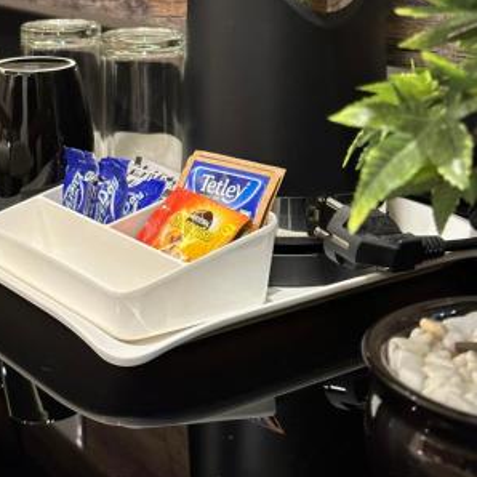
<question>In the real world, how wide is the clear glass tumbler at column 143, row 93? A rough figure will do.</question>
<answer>6 cm</answer>
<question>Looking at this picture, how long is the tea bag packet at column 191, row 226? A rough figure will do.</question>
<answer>It's about 7 cm long.</answer>
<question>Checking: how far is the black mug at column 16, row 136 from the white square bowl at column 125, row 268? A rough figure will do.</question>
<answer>About 16 cm, straight-line.</answer>
